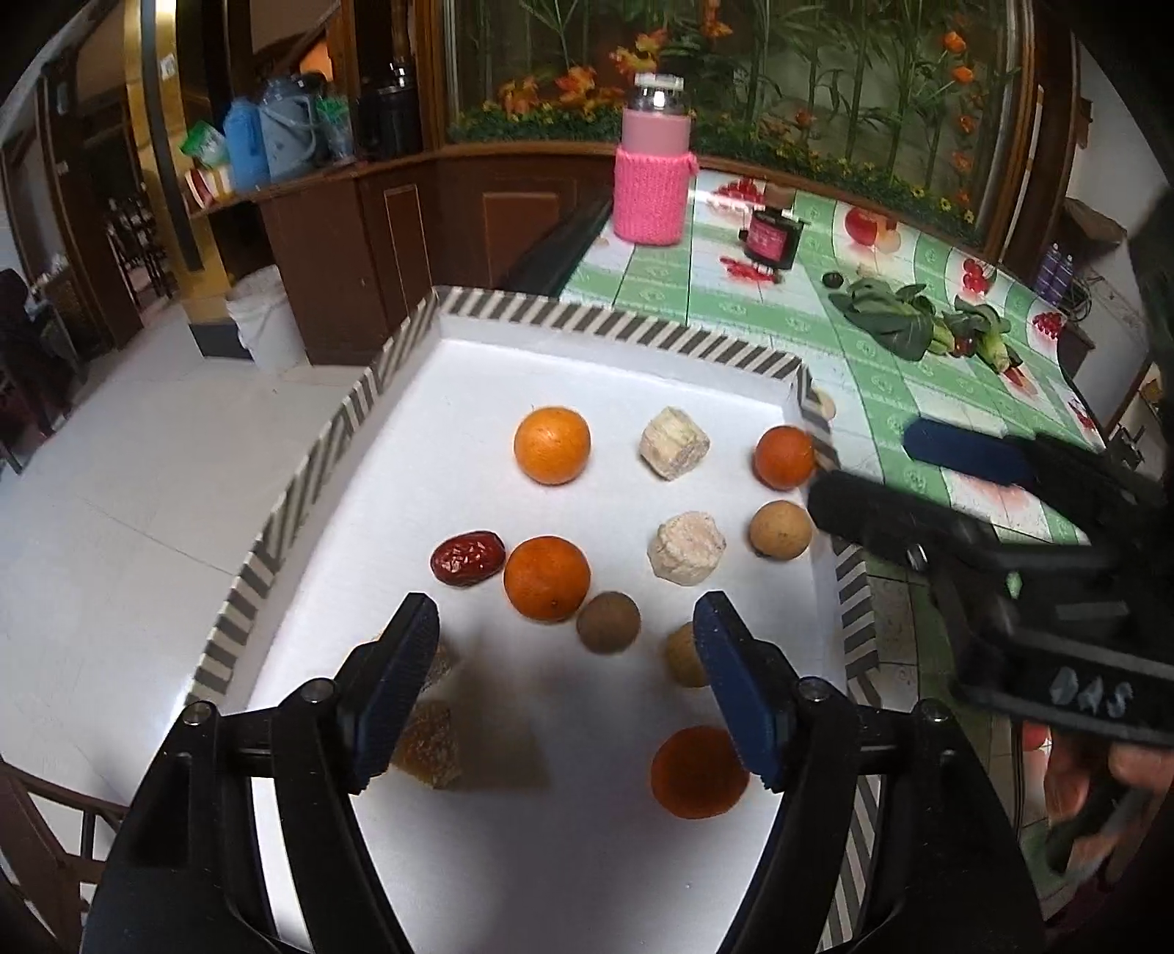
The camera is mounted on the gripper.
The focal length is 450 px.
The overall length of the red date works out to 3 centimetres.
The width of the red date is 2 centimetres.
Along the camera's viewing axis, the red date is 16 centimetres out.
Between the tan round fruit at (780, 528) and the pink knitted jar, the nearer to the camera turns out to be the tan round fruit.
